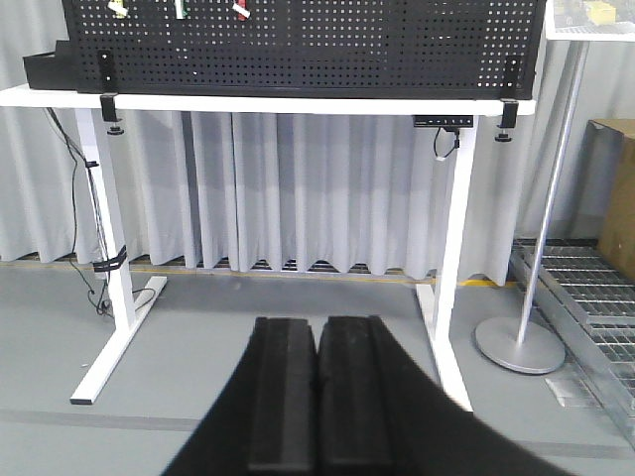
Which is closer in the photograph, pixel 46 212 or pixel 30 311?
pixel 30 311

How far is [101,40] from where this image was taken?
3.441ft

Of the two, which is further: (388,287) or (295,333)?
(388,287)

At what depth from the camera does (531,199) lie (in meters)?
2.04

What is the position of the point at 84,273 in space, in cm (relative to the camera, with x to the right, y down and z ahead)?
(-96.7, 21.2, 205.5)

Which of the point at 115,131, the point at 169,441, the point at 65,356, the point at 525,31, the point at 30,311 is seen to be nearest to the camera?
the point at 525,31

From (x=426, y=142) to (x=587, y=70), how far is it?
662 millimetres

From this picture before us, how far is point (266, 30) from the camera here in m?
1.03

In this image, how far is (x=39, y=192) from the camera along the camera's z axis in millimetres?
1989

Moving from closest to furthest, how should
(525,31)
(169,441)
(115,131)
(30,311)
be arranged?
1. (525,31)
2. (115,131)
3. (169,441)
4. (30,311)

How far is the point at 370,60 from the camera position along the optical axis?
3.445 ft

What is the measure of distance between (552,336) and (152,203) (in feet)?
5.04

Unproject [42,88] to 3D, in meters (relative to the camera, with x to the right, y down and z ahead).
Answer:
(-0.627, -0.305, 1.127)

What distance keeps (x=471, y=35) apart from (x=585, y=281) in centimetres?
106.8

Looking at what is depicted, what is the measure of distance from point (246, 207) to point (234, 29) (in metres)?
0.98

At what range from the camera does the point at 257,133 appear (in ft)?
5.97

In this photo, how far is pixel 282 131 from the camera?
182.6 centimetres

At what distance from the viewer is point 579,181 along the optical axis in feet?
6.62

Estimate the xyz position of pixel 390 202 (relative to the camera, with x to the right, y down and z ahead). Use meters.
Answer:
(0.286, -0.077, 1.924)

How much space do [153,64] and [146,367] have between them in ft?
3.08

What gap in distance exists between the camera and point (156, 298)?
1.89 metres

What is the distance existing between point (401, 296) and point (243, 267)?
0.65m

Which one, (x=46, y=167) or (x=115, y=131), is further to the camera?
(x=46, y=167)
